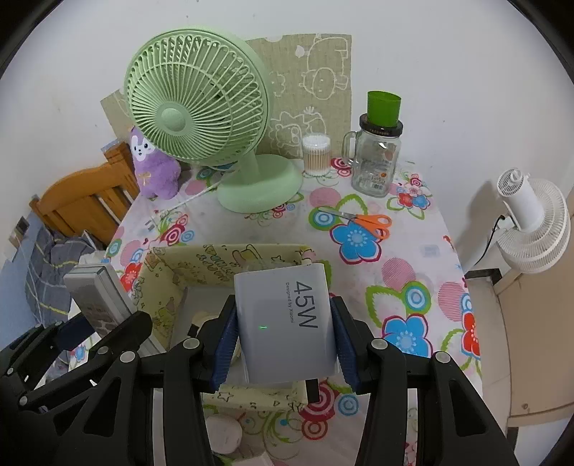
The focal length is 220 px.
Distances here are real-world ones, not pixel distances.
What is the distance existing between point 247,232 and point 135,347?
0.933ft

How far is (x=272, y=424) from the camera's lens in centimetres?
19.4

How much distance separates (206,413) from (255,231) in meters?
0.288

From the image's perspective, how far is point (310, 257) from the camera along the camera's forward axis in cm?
21.2

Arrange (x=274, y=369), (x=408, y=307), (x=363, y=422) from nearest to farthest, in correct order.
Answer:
(x=274, y=369), (x=363, y=422), (x=408, y=307)

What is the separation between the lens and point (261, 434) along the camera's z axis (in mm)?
186

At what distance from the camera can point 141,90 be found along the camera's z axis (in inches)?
6.98

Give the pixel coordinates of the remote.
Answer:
(96, 293)

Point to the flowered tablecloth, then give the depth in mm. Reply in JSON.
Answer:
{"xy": [394, 272], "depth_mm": 290}

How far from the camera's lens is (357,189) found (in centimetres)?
39.1

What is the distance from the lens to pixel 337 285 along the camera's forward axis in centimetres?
29.2

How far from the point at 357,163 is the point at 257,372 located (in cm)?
35.5

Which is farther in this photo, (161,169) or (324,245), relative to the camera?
(161,169)

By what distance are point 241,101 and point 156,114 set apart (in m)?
0.113

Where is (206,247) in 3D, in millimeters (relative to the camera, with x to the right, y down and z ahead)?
(-85, 3, 229)

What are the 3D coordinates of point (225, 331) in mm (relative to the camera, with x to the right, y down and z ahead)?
(-25, 36, 85)

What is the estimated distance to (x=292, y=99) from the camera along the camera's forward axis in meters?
0.376

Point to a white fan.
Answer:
(534,229)

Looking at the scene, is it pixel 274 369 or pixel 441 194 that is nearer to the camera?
pixel 274 369

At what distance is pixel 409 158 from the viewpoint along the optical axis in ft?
1.479
